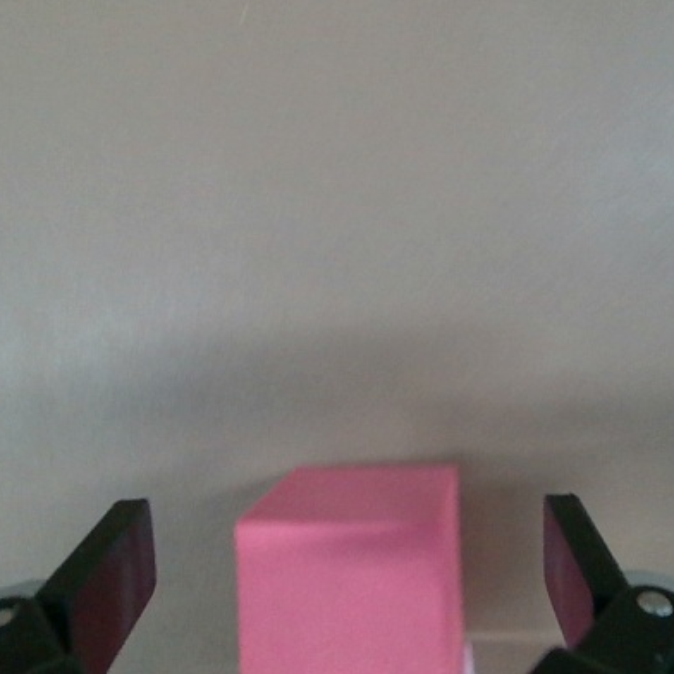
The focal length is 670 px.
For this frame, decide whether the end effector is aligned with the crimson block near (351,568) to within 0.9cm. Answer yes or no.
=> No.
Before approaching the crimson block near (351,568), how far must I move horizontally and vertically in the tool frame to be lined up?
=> It's 1mm left and 22mm down.
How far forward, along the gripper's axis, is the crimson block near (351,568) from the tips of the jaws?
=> About 10mm along the axis.
